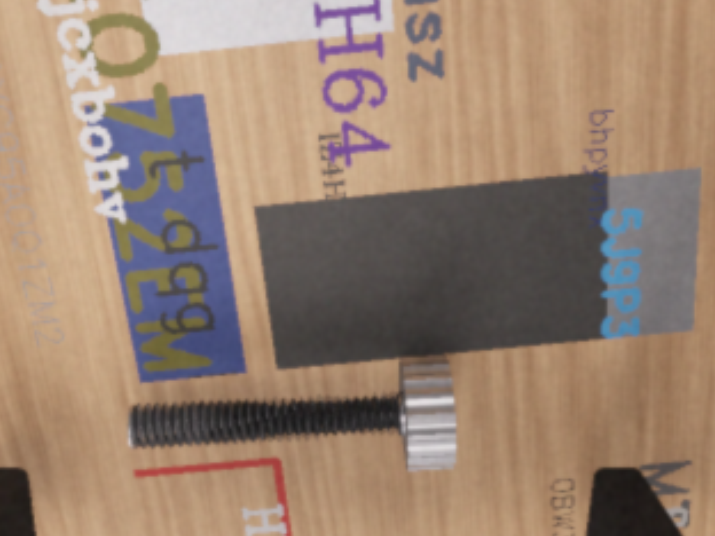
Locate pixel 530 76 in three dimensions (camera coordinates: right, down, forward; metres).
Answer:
(0.027, -0.030, 0.152)

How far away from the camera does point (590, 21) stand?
149mm

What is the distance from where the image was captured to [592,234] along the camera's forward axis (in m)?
0.163

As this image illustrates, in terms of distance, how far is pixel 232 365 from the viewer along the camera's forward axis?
171 millimetres

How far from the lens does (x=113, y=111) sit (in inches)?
5.96

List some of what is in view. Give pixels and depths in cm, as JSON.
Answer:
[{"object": "bolt", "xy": [358, 415], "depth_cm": 16.2}]

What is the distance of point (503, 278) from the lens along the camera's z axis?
166 mm

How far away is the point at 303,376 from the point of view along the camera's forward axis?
172 millimetres

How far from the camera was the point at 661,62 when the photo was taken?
0.499ft

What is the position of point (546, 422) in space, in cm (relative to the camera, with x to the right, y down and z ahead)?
(3.4, 2.8, 17.8)

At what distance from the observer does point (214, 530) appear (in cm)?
18.5
